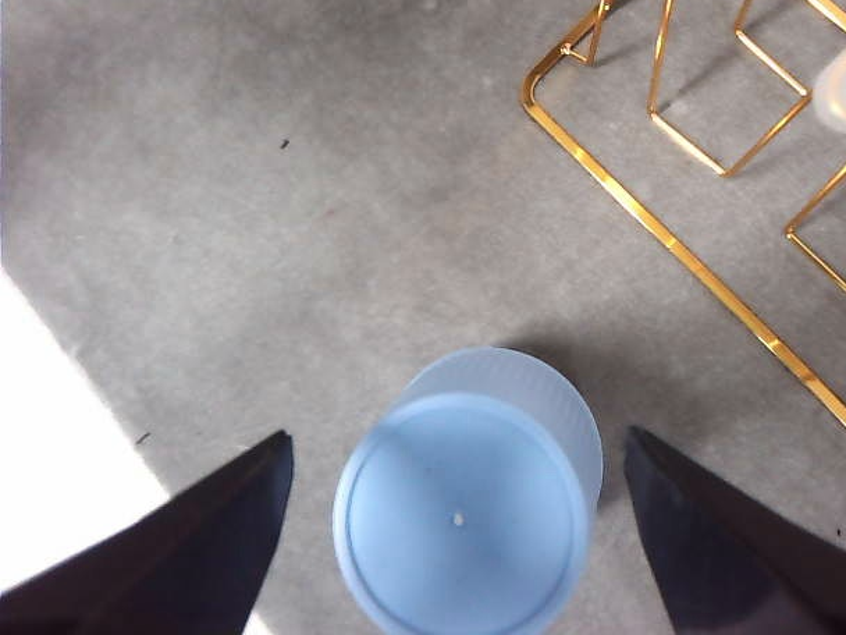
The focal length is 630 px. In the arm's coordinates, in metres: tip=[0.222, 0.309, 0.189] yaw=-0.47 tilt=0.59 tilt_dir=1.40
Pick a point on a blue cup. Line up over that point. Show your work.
Blue cup: pixel (465, 503)
Where the gripper would land: (482, 444)
Offset right in the picture ~ -0.004 m
Offset up in the picture ~ -0.014 m
Picture right, in the arm's axes = (cos(yaw), sin(yaw)) = (cos(-0.47), sin(-0.47)) = (0.892, -0.453)
Picture up, in the arm's axes = (-sin(yaw), cos(yaw)) = (0.453, 0.892)
Move = offset right * picture right + offset up * picture up = -0.004 * (0.892, -0.453) + (-0.014) * (0.453, 0.892) = (-0.010, -0.011) m
Target = tip + move = (0.222, 0.309) + (-0.010, -0.011) = (0.212, 0.298) m
Length of the move = sqrt((-0.010)**2 + (-0.011)**2) = 0.015 m
Lined up to begin with (within 0.02 m)? 0.015 < 0.02, so yes
